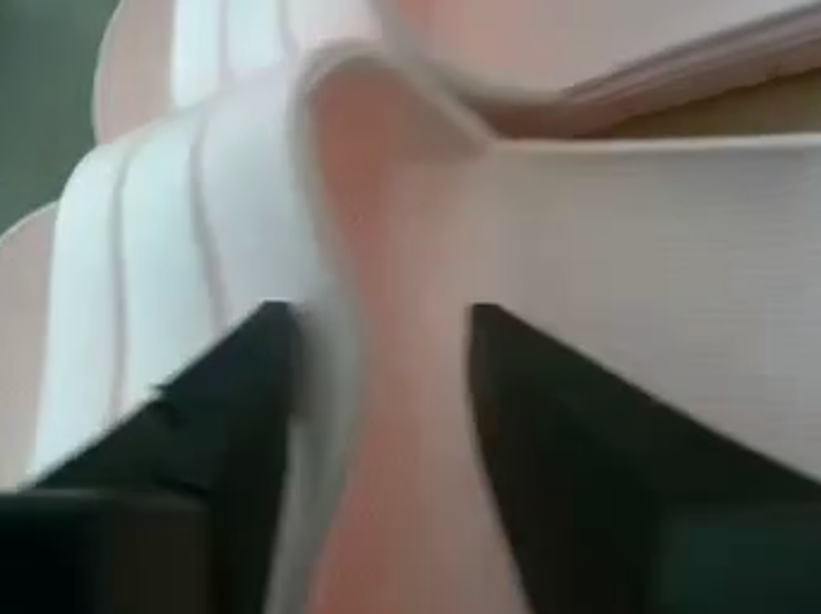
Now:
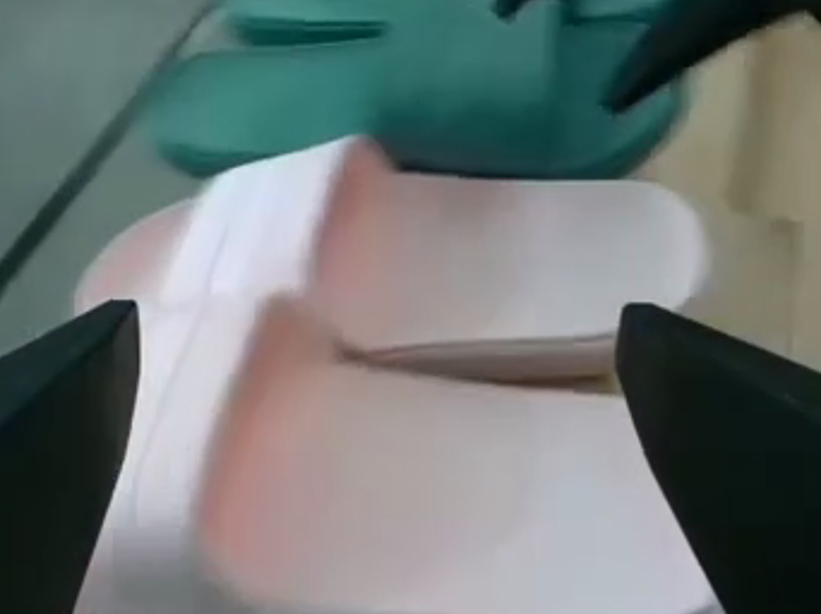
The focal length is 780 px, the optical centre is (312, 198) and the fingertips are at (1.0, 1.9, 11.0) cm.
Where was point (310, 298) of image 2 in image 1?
[388, 39]
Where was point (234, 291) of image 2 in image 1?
[272, 67]
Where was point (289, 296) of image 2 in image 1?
[358, 45]
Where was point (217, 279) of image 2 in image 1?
[236, 43]
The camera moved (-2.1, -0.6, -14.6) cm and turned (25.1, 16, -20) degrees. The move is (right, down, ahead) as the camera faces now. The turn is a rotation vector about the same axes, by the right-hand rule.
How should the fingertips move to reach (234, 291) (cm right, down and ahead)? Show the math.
In image 1: (272, 67)
Lens distortion: small
Without the rotation = (272, 67) rotated by (-25.1, -16, 20) degrees = (32, 365)
Shift in x = 32 - 234 = -202 px
Pixels from centre = 32 - 312 = -280 px
Depth = (focal length × move right - pixels from centre × move ahead) / shift = (780 × (-2.1) - (-280) × (-14.6)) / (-202) = (-1638 - 4088) / (-202) = -5726 / (-202) = 28.3 cm
Right of the camera = (x - centre x) × depth / focal length = (234 - 312) × 28.3 / 780 = -2.8 cm
Down from the camera = (y - centre y) × depth / focal length = (291 - 198) × 28.3 / 780 = 3.4 cm
Offset = (right, down, depth) - fingertips = (-2.8, 3.4, 28.3) - (1.0, 1.9, 11.0) = (-3.8, 1.5, 17.3) cm
Would the fingertips close on that exact spot? no
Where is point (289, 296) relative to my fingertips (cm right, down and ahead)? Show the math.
In image 1: (358, 45)
Lens distortion: small
Without the rotation = (358, 45) rotated by (-25.1, -16, 20) degrees = (127, 374)
Shift in x = 127 - 289 = -162 px
Pixels from centre = 127 - 312 = -185 px
Depth = (focal length × move right - pixels from centre × move ahead) / shift = (780 × (-2.1) - (-185) × (-14.6)) / (-162) = (-1638 - 2701) / (-162) = -4339 / (-162) = 26.8 cm
Right of the camera = (x - centre x) × depth / focal length = (289 - 312) × 26.8 / 780 = -0.8 cm
Down from the camera = (y - centre y) × depth / focal length = (296 - 198) × 26.8 / 780 = 3.4 cm
Offset = (right, down, depth) - fingertips = (-0.8, 3.4, 26.8) - (1.0, 1.9, 11.0) = (-1.8, 1.5, 15.8) cm
Would the fingertips close on that exact spot? no
